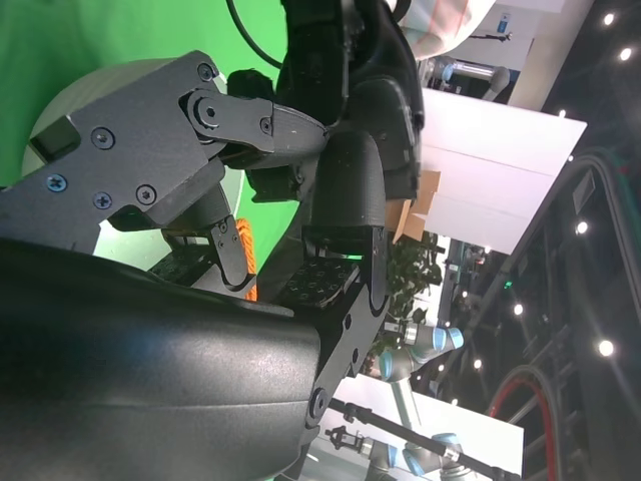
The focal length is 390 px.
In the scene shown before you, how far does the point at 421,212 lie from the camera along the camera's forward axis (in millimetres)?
2580

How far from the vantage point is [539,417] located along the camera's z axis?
13.332ft

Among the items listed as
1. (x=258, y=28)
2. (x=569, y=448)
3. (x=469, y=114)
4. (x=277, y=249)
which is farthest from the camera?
(x=569, y=448)

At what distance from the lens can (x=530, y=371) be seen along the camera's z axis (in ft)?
14.43

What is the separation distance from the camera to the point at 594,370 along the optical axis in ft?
10.81

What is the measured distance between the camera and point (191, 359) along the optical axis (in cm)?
7.2

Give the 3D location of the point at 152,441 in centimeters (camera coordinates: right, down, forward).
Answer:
(-3.0, 3.5, 6.7)

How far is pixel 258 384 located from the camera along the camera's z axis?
8.4cm

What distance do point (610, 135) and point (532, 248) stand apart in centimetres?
145.0

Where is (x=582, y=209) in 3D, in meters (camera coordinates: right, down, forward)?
(2.743, -0.317, 4.130)

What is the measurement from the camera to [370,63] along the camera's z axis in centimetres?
17.2

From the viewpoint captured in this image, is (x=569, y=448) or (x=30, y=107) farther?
(x=569, y=448)

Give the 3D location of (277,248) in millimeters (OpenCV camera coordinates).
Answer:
(-144, 26, 1179)

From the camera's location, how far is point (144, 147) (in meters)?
0.10

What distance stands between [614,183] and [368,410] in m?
3.88

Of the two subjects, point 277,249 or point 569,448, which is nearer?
point 277,249

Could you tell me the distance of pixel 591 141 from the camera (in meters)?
4.26

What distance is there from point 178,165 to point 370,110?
102 mm

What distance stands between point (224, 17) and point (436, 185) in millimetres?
2107

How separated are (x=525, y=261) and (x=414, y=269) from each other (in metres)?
1.57

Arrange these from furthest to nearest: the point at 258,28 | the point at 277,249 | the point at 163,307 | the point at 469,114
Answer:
1. the point at 469,114
2. the point at 277,249
3. the point at 258,28
4. the point at 163,307

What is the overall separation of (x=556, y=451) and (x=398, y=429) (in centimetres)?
347.7

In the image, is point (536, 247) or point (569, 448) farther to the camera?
point (536, 247)
